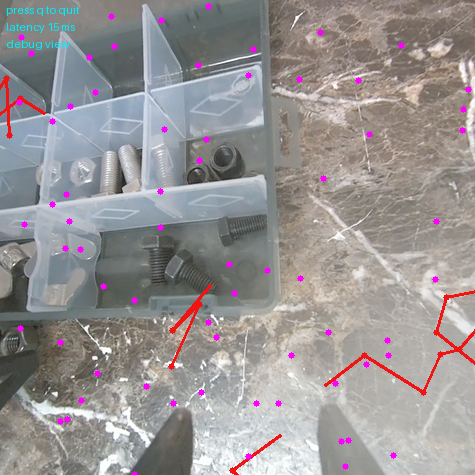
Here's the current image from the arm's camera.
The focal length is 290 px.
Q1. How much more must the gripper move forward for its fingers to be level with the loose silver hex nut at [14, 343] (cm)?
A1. Roughly 11.9 cm.

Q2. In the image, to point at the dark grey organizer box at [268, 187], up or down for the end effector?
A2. Needs to go up.

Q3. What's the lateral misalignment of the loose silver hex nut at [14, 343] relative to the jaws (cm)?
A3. 19.1 cm left, more or less.

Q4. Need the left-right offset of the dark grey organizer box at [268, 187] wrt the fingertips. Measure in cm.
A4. That's 0.9 cm right.

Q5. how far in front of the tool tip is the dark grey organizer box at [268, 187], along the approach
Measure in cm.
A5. The dark grey organizer box at [268, 187]: 10.1 cm.

